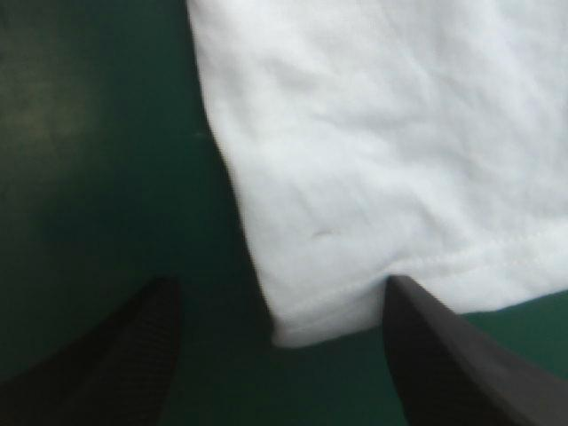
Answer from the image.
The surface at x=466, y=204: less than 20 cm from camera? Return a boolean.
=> true
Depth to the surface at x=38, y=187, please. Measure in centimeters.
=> about 10 cm
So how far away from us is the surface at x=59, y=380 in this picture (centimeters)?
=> about 7 cm
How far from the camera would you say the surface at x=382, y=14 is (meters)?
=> about 0.10 m
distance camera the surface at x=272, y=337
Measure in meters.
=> about 0.13 m
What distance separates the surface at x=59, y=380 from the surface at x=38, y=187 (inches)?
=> about 2 in
